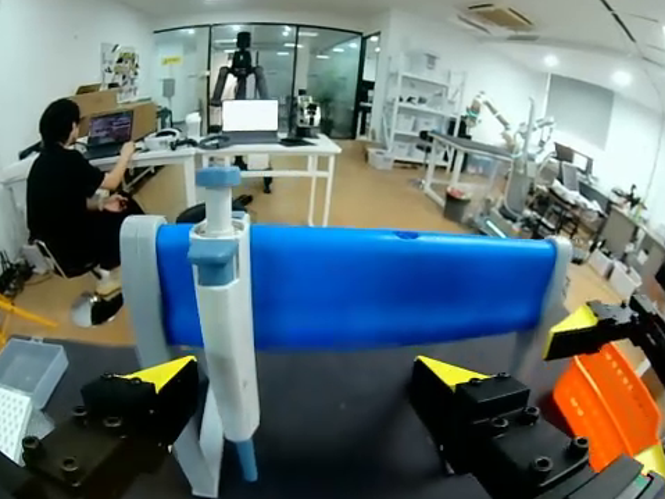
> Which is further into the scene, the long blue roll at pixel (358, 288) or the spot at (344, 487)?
spot at (344, 487)
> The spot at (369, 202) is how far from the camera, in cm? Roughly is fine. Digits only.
295
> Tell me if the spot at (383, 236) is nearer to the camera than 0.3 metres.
yep
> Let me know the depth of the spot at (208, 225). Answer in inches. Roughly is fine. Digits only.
4
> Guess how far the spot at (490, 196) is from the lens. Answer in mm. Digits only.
3161
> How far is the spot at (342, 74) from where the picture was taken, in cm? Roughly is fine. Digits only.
497
